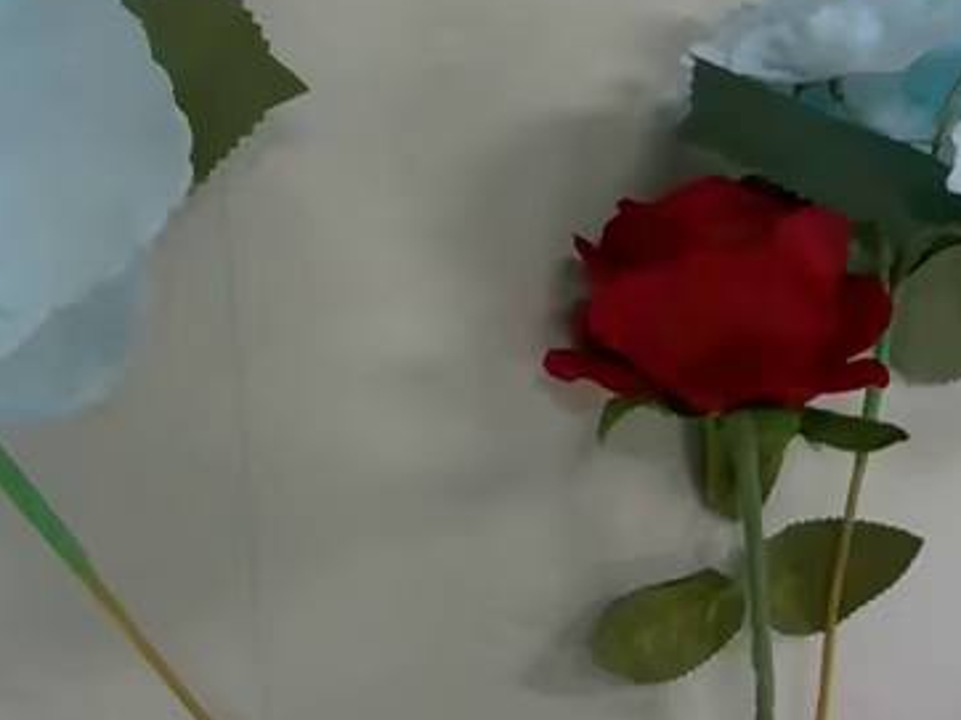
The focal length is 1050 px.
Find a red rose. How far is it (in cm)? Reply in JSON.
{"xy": [707, 293], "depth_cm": 26.0}
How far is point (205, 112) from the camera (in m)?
0.24
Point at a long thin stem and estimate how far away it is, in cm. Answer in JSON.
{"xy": [75, 559], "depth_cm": 24.0}
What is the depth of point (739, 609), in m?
0.32
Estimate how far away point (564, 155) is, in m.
0.31
